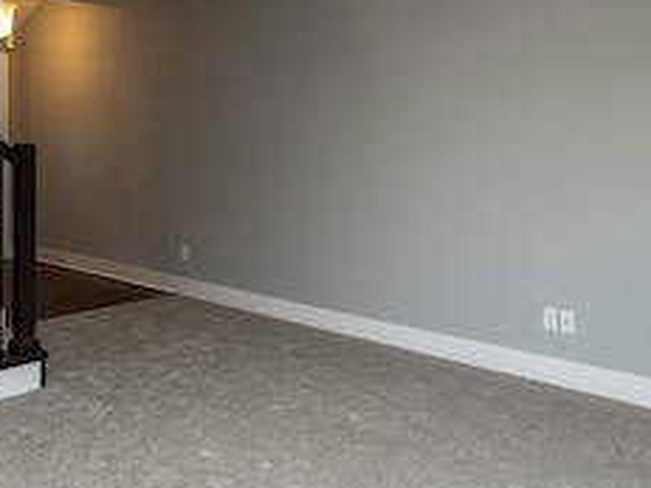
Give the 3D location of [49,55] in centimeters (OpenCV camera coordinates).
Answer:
(-268, -179, 881)

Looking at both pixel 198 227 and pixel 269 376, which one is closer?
pixel 269 376

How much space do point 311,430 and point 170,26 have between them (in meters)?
4.44

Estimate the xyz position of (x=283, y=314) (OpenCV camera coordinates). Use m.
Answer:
(-0.33, 0.56, 6.82)

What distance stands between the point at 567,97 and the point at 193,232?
3.49m

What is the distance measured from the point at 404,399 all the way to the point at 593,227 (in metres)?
1.41

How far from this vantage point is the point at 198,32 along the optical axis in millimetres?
7335

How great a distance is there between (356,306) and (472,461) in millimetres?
2516

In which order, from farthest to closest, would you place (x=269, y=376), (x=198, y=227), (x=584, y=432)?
(x=198, y=227) → (x=269, y=376) → (x=584, y=432)

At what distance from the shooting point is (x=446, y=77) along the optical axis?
5.68 meters

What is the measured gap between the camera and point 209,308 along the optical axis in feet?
23.2

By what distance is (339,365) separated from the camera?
548 cm

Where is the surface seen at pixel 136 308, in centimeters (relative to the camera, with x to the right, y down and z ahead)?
(-149, 53, 697)

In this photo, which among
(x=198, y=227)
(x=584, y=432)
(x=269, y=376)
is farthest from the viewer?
(x=198, y=227)

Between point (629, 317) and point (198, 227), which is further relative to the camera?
point (198, 227)

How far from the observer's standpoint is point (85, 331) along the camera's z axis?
618 cm

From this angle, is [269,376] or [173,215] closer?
[269,376]

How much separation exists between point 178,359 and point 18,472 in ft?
6.43

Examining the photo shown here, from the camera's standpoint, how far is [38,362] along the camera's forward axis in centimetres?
483

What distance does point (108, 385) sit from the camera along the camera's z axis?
4908 mm

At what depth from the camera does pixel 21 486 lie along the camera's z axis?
3436mm

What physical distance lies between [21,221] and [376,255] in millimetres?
2378

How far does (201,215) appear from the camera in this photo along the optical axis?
7.39 m
